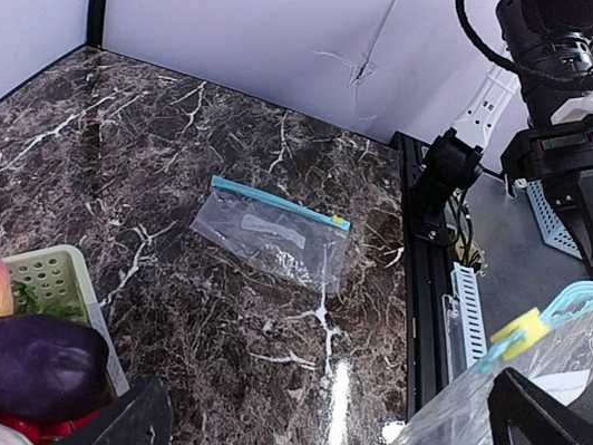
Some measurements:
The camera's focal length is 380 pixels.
Ignoring left-right and up-down, how far ahead of the fingers along the tool axis is the blue strip at pixel (219, 183)?
(1) 66.3 centimeters (2) 40.5 centimeters
Answer: (2)
Ignoring left-right and up-down, how far ahead of the fingers along the tool axis is the eggplant?
(1) 7.6 centimeters (2) 5.1 centimeters
Answer: (2)
teleop check: sideways distance from claw to the eggplant?
(1) 16.9 centimeters to the right (2) 16.9 centimeters to the left
Answer: (2)
By how much, and which way, is the blue strip at pixel (219, 183) off to the side of the gripper?
(1) 14.5 centimeters to the right (2) 14.5 centimeters to the left
Answer: (2)
